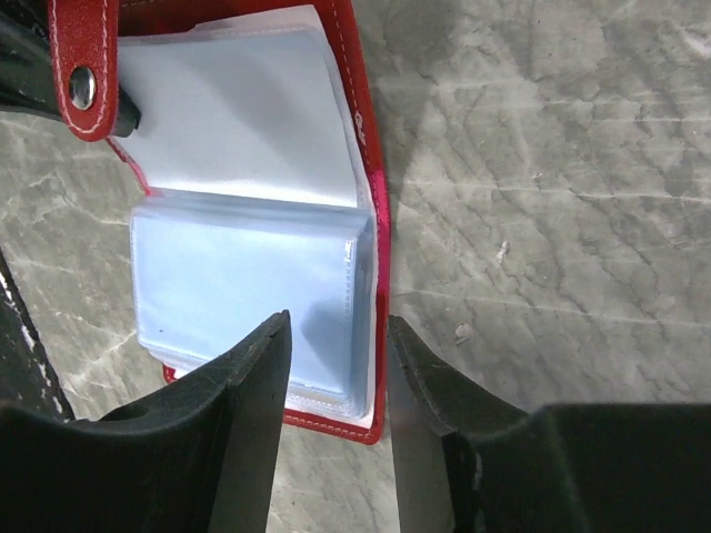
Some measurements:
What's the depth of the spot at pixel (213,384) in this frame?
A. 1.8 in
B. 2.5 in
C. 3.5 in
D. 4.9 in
C. 3.5 in
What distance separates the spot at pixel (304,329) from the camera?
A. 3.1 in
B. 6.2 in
B. 6.2 in
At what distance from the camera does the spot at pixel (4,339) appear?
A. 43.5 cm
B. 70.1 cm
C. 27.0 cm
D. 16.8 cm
C. 27.0 cm
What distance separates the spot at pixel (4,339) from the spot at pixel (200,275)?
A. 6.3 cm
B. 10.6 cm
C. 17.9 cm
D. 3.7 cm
C. 17.9 cm
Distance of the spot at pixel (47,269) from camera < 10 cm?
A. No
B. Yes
A. No
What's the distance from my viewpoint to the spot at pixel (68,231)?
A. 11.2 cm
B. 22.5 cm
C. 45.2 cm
B. 22.5 cm
